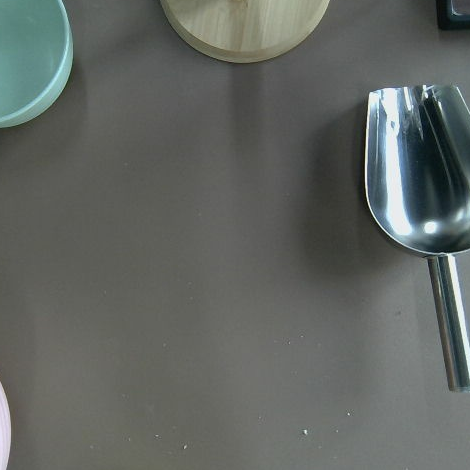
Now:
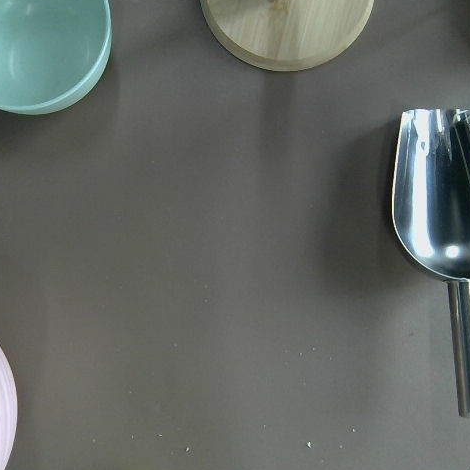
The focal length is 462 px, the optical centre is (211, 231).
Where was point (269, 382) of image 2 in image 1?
[260, 373]
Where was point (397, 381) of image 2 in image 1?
[387, 361]
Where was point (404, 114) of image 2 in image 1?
[371, 95]
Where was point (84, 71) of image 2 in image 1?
[49, 80]
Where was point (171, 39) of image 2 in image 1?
[134, 40]
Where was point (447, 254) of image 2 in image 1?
[425, 230]
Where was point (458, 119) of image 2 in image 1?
[426, 96]
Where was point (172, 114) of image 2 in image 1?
[141, 115]
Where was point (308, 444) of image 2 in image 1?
[304, 432]
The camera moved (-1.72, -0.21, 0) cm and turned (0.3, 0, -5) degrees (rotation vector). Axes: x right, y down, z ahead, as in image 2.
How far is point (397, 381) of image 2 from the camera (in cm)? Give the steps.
Match in image 1: (387, 361)
Lens distortion: small
Corrected for the turn = (387, 361) rotated by (-0.3, 0, 5) degrees = (375, 378)
Disparity in x = 375 - 397 = -22 px
Pixels from centre = 375 - 211 = 164 px
Depth = (focal length * move right - pixels from centre * move ahead) / disparity = (462 * (-1.72) - 164 * 0) / (-22) = (-794.64 - 0) / (-22) = -794.64 / (-22) = 36.1 cm
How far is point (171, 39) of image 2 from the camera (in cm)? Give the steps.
Match in image 1: (134, 40)
Lens distortion: small
Corrected for the turn = (134, 40) rotated by (-0.3, 0, 5) degrees = (151, 37)
Disparity in x = 151 - 171 = -20 px
Pixels from centre = 151 - 211 = -60 px
Depth = (focal length * move right - pixels from centre * move ahead) / disparity = (462 * (-1.72) - (-60) * 0) / (-20) = (-794.64 - 0) / (-20) = -794.64 / (-20) = 39.7 cm
